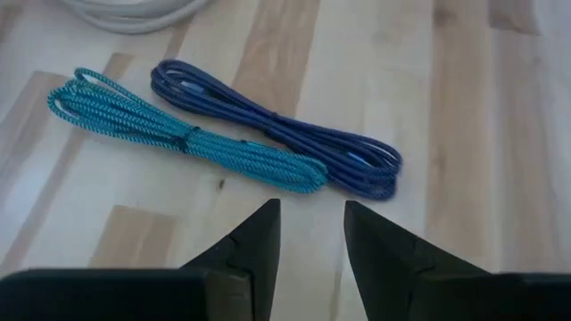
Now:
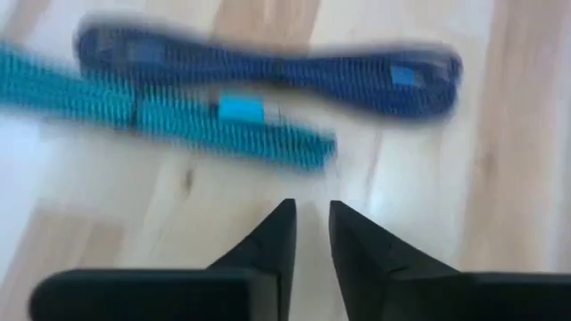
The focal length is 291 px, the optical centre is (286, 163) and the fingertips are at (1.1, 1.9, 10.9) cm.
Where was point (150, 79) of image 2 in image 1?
[195, 115]
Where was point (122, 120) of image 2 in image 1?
[176, 144]
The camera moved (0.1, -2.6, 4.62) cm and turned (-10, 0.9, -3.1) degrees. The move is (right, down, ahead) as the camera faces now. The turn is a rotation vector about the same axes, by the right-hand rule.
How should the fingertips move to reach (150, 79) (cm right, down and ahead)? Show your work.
Match in image 1: (195, 115)
Lens distortion: small
Without the rotation = (195, 115) rotated by (10, -0.9, 3.1) degrees = (190, 55)
Parallax in x = 190 − 150 = 40 px
Pixels from centre = 190 − 286 = -96 px
Depth = (focal length × move right − pixels from centre × move ahead) ÷ parallax = (291 × 0.1 − (-96) × 4.62) ÷ 40 = (29.1 − (-443.52)) ÷ 40 = 472.62 ÷ 40 = 11.8 cm
Right of the camera = (x − centre x) × depth ÷ focal length = (150 − 286) × 11.8 ÷ 291 = -5.5 cm
Down from the camera = (y − centre y) × depth ÷ focal length = (79 − 163) × 11.8 ÷ 291 = -3.4 cm
From the fingertips = (right, down, depth) − fingertips = (-5.5, -3.4, 11.8) − (1.1, 1.9, 10.9) = (-6.6, -5.3, 0.9) cm
Between the fingers? no
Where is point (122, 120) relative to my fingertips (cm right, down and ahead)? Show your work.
Match in image 1: (176, 144)
Lens distortion: small
Without the rotation = (176, 144) rotated by (10, -0.9, 3.1) degrees = (170, 85)
Parallax in x = 170 − 122 = 48 px
Pixels from centre = 170 − 286 = -116 px
Depth = (focal length × move right − pixels from centre × move ahead) ÷ parallax = (291 × 0.1 − (-116) × 4.62) ÷ 48 = (29.1 − (-535.92)) ÷ 48 = 565.02 ÷ 48 = 11.8 cm
Right of the camera = (x − centre x) × depth ÷ focal length = (122 − 286) × 11.8 ÷ 291 = -6.7 cm
Down from the camera = (y − centre y) × depth ÷ focal length = (120 − 163) × 11.8 ÷ 291 = -1.7 cm
From the fingertips = (right, down, depth) − fingertips = (-6.7, -1.7, 11.8) − (1.1, 1.9, 10.9) = (-7.8, -3.6, 0.9) cm
Between the fingers? no
